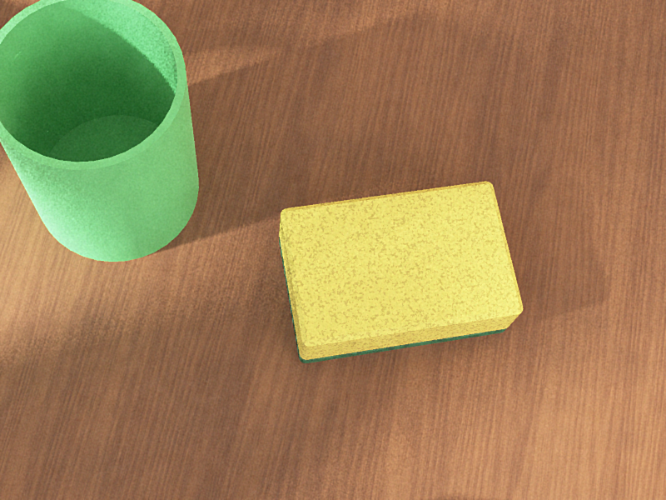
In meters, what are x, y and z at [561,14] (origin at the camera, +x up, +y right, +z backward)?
(0.116, 0.113, -0.496)

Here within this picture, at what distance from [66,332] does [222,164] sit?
10.1cm

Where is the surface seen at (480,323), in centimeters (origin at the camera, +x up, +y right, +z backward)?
(-3.0, 6.1, -41.4)

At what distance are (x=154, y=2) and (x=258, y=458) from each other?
222 millimetres

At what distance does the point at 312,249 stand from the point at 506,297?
0.08m

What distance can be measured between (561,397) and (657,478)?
51 mm

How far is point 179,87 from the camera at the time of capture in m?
0.36

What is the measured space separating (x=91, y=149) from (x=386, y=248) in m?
0.14

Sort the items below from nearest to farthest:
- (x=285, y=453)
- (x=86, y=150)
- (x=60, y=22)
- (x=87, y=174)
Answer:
1. (x=87, y=174)
2. (x=60, y=22)
3. (x=285, y=453)
4. (x=86, y=150)

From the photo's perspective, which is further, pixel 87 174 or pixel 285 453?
pixel 285 453

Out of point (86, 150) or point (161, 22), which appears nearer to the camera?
point (161, 22)

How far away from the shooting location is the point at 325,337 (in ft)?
1.31

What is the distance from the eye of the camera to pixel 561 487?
41.8cm

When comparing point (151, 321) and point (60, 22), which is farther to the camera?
point (151, 321)

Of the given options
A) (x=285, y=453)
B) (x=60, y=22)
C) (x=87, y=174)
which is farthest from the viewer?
(x=285, y=453)

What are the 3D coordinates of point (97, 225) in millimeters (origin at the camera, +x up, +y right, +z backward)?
(10, -92, -394)

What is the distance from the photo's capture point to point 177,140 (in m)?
0.37

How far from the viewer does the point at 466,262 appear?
0.41 metres

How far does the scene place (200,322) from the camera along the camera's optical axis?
429mm

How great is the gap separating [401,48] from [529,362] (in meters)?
0.16

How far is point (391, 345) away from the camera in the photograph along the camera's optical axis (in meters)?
0.42

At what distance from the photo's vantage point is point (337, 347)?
1.342 feet

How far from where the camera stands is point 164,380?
0.42 metres
